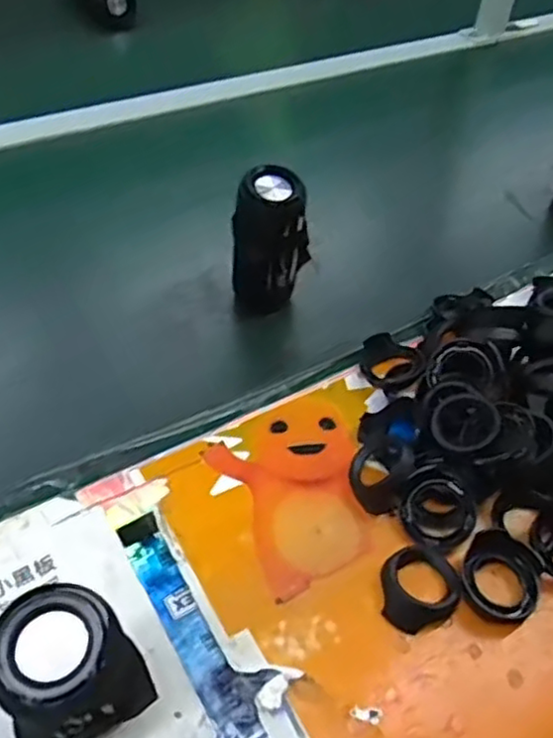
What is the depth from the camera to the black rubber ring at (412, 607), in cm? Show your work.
Edge pixels: (414, 545), (414, 635)
Real size parallel to the image plane: about 6.8 cm
Size in pixels = 635 - 545 = 90 px
Focal length: about 680 px
Distance from the camera = focal length * real size / size in pixels = 680 * 6.8 / 90 = 51.4 cm
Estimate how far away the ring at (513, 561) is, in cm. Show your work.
Edge pixels: (500, 529), (500, 623)
Real size parallel to the image plane: about 7.2 cm
Size in pixels = 623 - 529 = 94 px
Distance from the camera = focal length * real size / size in pixels = 680 * 7.2 / 94 = 52.1 cm
